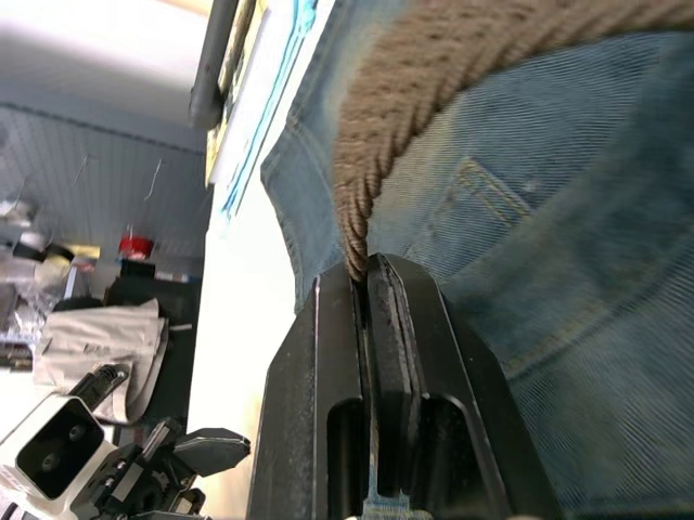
### Which one is closer up, the spot at (330, 57) or the spot at (681, 358)?
spot at (681, 358)

### What is the true 3D distance from the spot at (462, 244) to the spot at (90, 62) in mm? A rough figure will do.
981

### Quick one: the spot at (672, 273) or the spot at (462, 244), which is farther out from the camera?
spot at (462, 244)

### i need the depth for the spot at (90, 62)
(Unit: mm) A rough figure will do.
859

### Estimate the camera's range to the spot at (126, 362). (Unit: mm) A rough figure will do.
1155

### If I'm looking through this camera, how far away is the spot at (583, 424) in mm? A rough figure will do.
108

